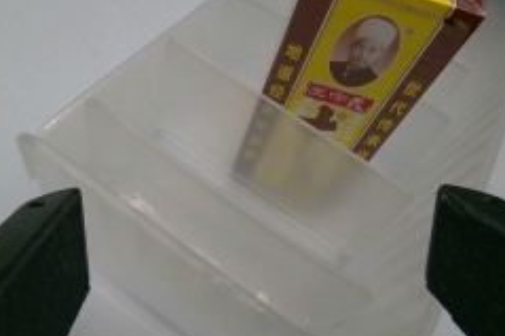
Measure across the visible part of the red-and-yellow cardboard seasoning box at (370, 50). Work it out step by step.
Actual size ≈ 5.8 cm
Edge pixels: (290, 21), (439, 75)
Size in the image = √((439 − 290)² + (75 − 21)²) = 158 px
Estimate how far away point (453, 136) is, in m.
0.214
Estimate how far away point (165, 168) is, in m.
0.198
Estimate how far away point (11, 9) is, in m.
0.281
